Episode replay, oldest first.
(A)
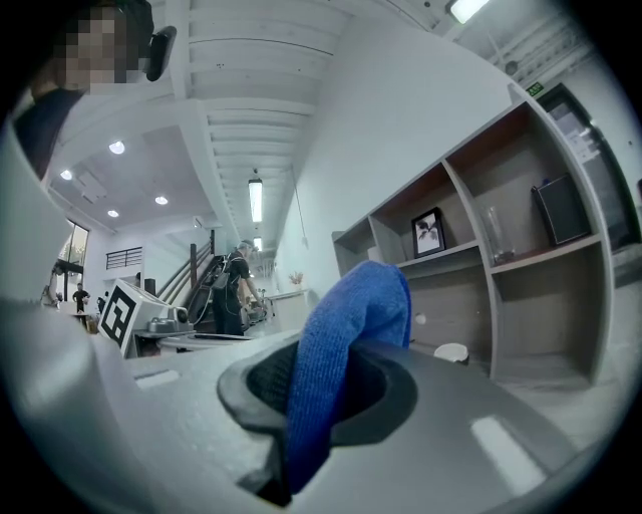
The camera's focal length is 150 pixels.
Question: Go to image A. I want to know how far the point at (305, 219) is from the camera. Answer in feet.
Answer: About 5.9 feet.

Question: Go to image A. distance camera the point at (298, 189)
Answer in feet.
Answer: About 6.4 feet.

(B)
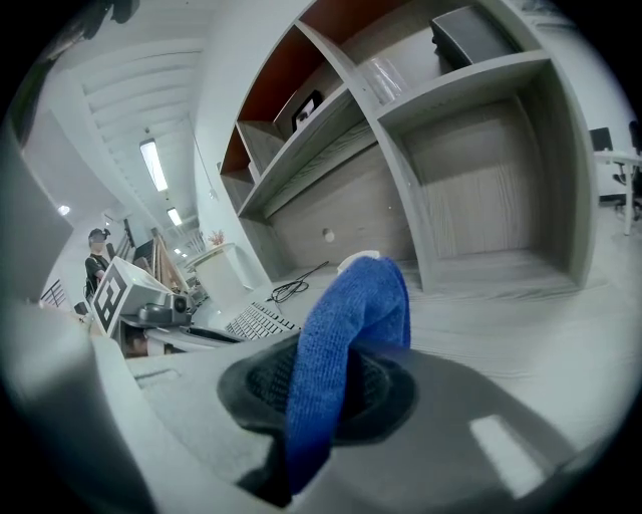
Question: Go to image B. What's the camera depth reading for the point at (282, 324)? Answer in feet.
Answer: About 0.9 feet.

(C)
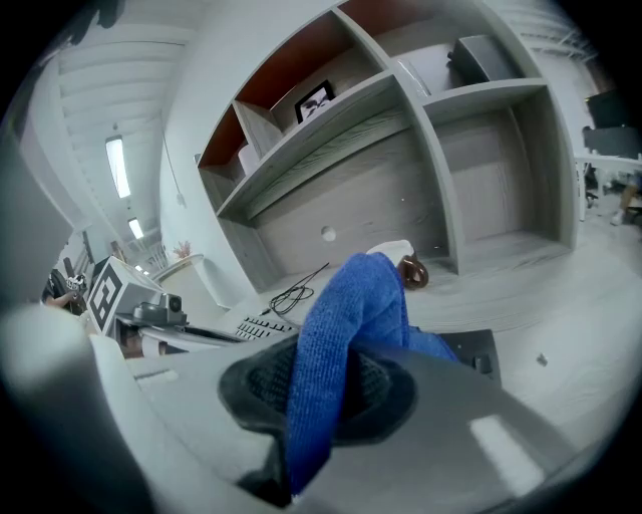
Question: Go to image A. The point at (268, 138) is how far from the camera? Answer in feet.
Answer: About 5.2 feet.

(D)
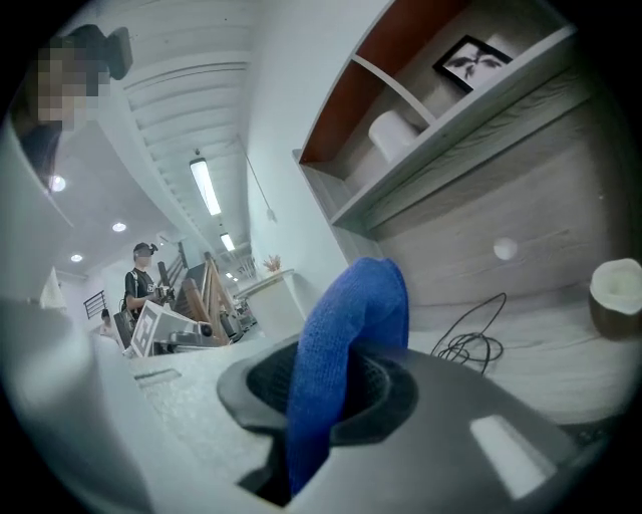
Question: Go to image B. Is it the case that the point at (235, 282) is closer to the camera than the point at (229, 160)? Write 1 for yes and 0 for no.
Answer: 0

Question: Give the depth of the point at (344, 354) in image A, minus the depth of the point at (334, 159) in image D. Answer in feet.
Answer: -1.3 feet.

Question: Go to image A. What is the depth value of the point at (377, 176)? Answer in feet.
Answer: About 2.2 feet.

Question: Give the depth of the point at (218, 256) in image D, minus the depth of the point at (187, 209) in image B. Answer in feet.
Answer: 2.6 feet.

